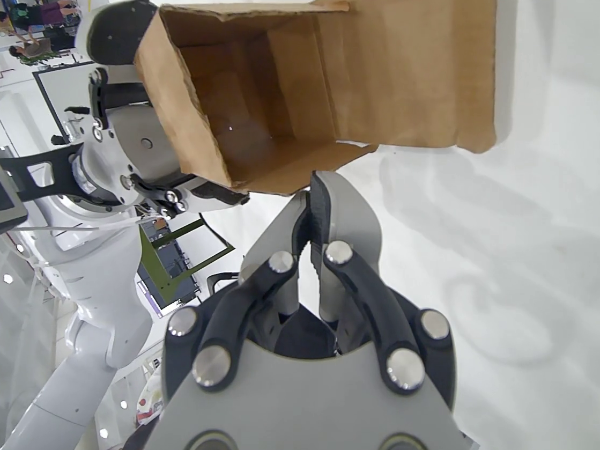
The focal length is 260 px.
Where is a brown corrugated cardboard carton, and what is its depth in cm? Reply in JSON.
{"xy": [259, 95], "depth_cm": 18.0}
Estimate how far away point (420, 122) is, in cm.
12.3
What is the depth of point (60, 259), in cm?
26.0
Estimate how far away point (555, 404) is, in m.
0.134
